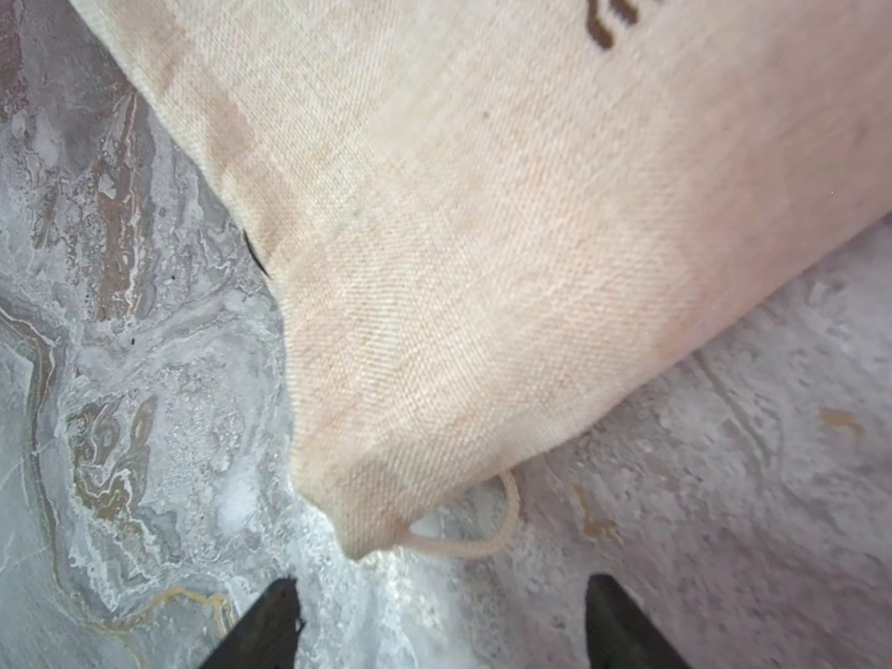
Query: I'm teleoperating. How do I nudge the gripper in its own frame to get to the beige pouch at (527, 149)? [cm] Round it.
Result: 2 centimetres right; 8 centimetres up; 5 centimetres forward
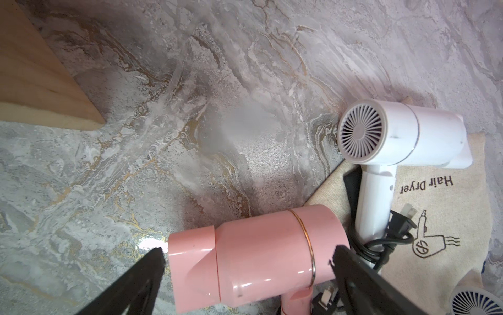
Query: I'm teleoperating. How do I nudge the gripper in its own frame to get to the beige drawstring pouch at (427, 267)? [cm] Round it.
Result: 25 centimetres right; 16 centimetres down; 9 centimetres forward
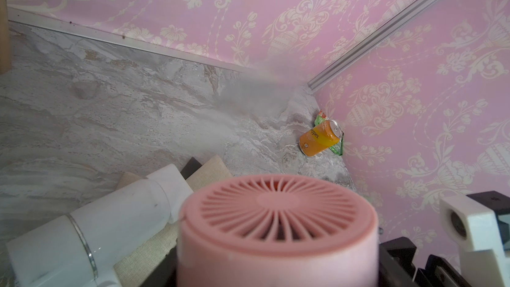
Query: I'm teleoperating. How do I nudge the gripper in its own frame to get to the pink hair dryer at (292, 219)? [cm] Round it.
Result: 1 centimetre right; 3 centimetres up; 1 centimetre back
